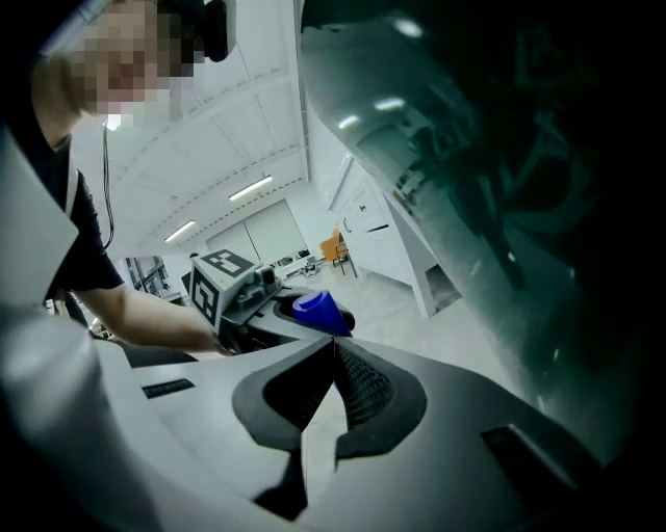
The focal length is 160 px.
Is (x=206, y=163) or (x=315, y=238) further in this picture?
(x=315, y=238)

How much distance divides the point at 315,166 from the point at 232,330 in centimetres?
406.9

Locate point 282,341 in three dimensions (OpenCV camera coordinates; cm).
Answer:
(-4.8, 7.8, 14.0)

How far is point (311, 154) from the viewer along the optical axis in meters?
3.212

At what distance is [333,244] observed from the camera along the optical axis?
290.4 cm

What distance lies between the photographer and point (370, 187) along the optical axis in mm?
579

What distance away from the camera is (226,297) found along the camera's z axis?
0.474 ft

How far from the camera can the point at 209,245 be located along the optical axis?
4862 millimetres

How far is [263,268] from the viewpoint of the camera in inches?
7.90

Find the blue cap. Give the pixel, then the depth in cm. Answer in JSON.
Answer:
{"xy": [315, 307], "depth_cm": 15.7}

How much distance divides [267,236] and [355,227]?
471.6 centimetres

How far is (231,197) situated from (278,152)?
1.599 meters

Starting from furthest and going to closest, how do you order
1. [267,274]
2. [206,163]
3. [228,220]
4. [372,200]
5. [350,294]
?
1. [228,220]
2. [206,163]
3. [350,294]
4. [372,200]
5. [267,274]

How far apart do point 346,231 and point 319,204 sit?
410.4cm

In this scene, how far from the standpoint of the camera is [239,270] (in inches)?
7.02

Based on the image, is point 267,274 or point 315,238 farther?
point 315,238

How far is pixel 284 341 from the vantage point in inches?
5.46

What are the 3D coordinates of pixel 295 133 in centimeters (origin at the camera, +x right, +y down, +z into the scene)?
(-79.5, -274.9, 275.7)
